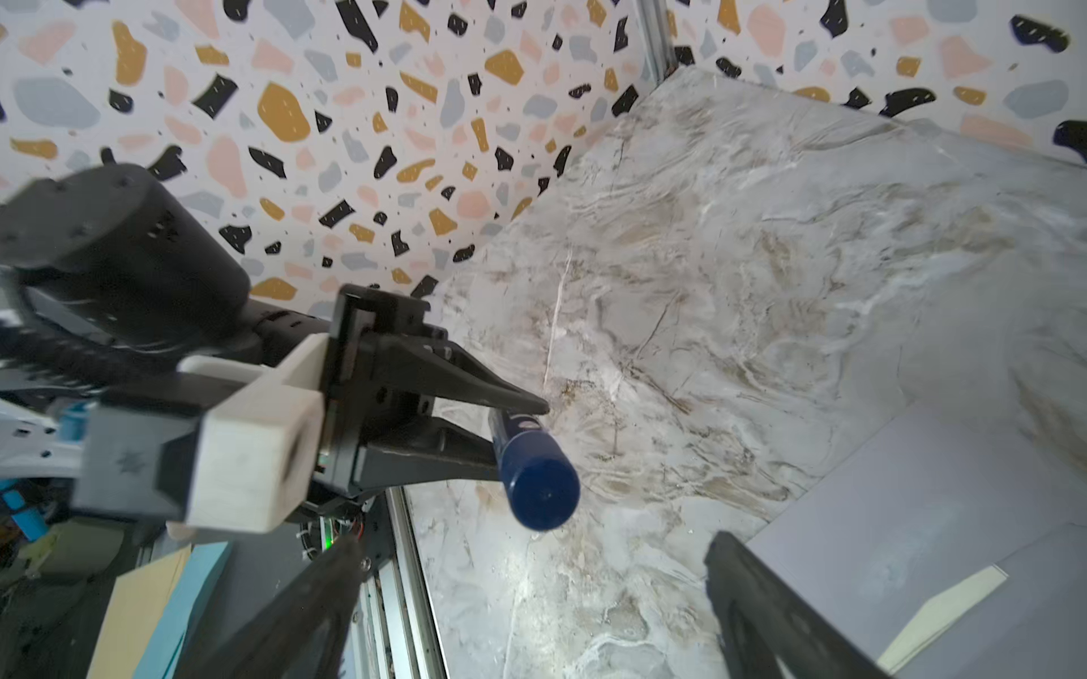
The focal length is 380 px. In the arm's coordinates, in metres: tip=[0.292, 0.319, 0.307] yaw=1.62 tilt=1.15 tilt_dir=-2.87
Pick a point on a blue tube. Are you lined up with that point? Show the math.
Blue tube: at (538, 475)
Spot straight below the gripper: (696, 607)
Error right in the picture: about -0.008 m
Error up in the picture: about 0.024 m
Picture right, in the arm's axes = (cos(yaw), sin(yaw)) = (cos(1.62), sin(1.62)) = (-0.049, 0.999)
Picture up, in the arm's axes = (-sin(yaw), cos(yaw)) = (-0.999, -0.049)
Move = error right * picture right + error up * picture up = -0.008 * (-0.049, 0.999) + 0.024 * (-0.999, -0.049) = (-0.024, -0.009) m
New position = tip + move = (0.292, 0.319) + (-0.024, -0.009) = (0.268, 0.310) m
Distance to move = sqrt((-0.024)^2 + (-0.009)^2) = 0.026 m
Lined up (within 0.02 m)? 0.026 >= 0.02, so no
